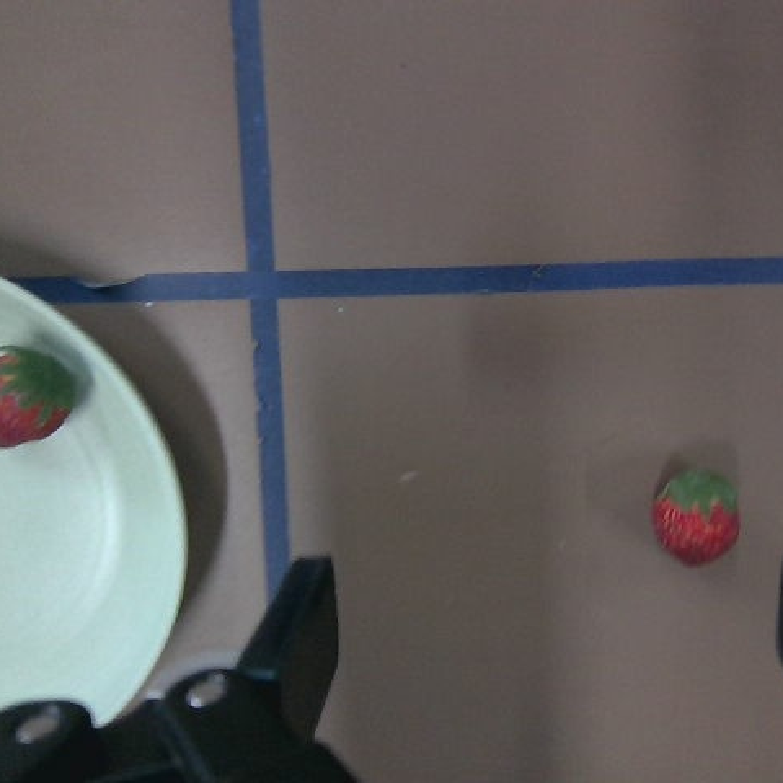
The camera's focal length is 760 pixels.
**Question:** If the gripper were moved 0.19 m forward, would its fingertips stop short of the red strawberry at [22, 392]? True or false?
**Answer:** False

**Question:** Which side of the frame must the red strawberry at [22, 392] be shifted toward so it is in line with the gripper?
**Answer:** Right

**Question:** Judging by the photo, is the plate at [75, 529] left of the gripper fingertips or right of them?
**Answer:** Left

